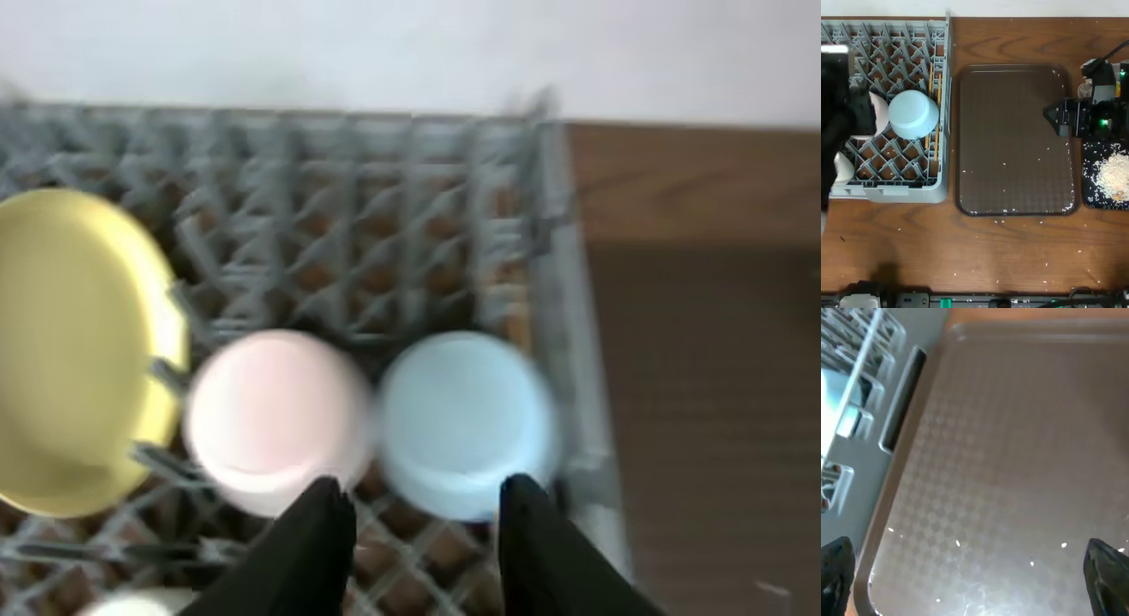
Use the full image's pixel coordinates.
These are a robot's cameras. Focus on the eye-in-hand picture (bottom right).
Question: How much further along its pointing direction must the tool tip go to reach the level of the brown serving tray at (1038, 454)? Answer in centimeters. Roughly is fine. Spell it out.
Answer: twenty centimetres

Question: The gripper needs to line up with the brown serving tray at (1038, 454); what side-to-side move does that take? Answer in centimeters. Roughly is fine. Spell it out.
Answer: right by eight centimetres

